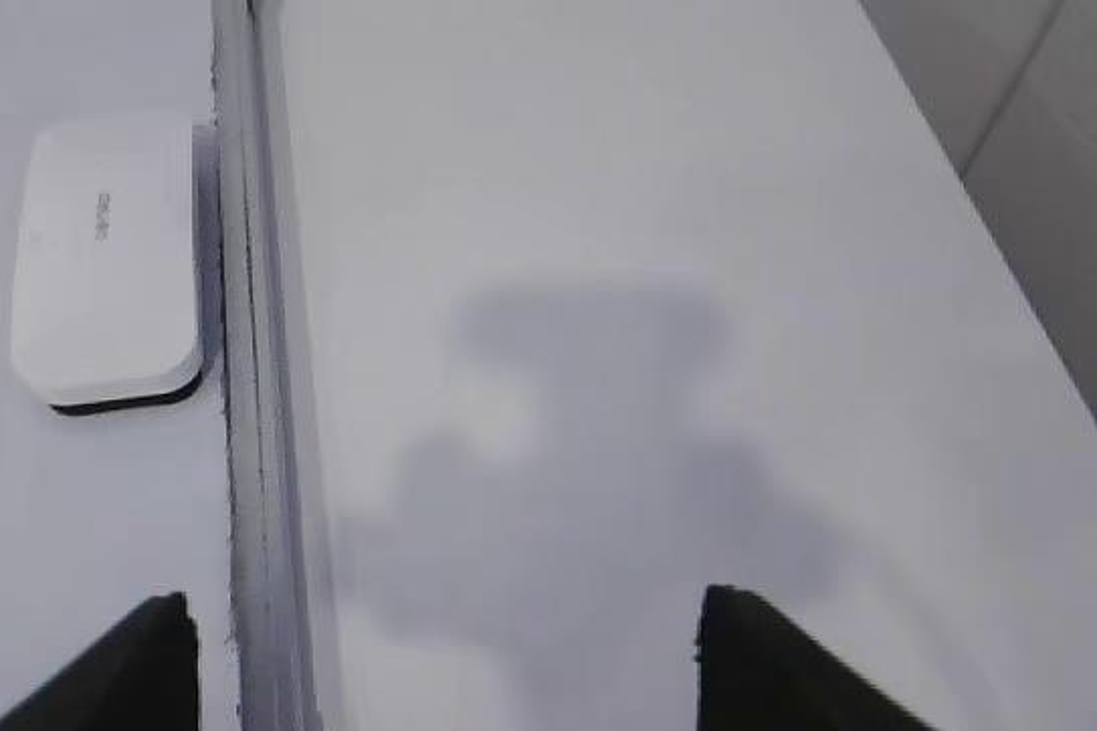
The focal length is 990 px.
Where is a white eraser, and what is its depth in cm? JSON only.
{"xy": [108, 281], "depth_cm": 35.0}
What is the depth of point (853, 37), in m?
0.482
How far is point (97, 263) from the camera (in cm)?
35.4
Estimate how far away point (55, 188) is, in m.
0.372
